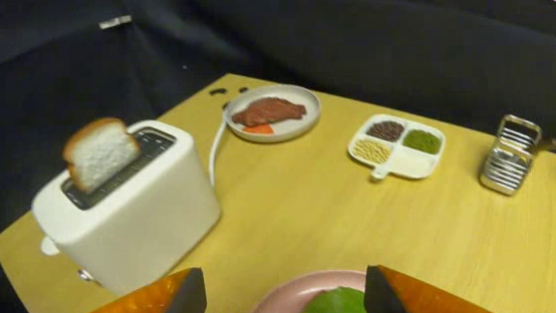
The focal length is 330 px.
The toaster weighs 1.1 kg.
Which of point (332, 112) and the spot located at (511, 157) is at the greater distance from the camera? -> Point (332, 112)
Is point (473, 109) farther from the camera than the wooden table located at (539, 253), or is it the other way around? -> Point (473, 109)
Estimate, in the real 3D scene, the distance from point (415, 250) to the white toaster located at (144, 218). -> 34.6 cm
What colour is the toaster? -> White
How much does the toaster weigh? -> 1.1 kg
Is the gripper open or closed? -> The gripper is open.
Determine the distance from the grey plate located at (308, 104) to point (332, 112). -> 5.6 cm
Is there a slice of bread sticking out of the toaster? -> Yes, there is.
